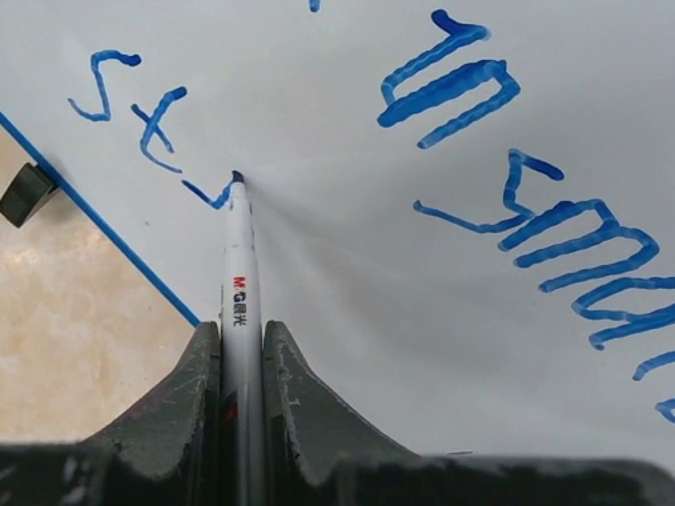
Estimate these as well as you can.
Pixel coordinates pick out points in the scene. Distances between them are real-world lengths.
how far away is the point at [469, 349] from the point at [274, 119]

The distance is about 8.7 cm.

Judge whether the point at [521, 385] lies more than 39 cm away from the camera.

no

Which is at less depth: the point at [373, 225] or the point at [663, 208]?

The point at [663, 208].

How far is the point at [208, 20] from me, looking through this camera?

15.1 cm or so.

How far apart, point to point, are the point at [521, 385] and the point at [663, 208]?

Estimated: 6.7 cm.

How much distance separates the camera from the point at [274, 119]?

Looks like 15.9 cm.

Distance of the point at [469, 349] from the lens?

Close to 17.5 cm.

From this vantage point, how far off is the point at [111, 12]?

Roughly 16.4 cm from the viewpoint.

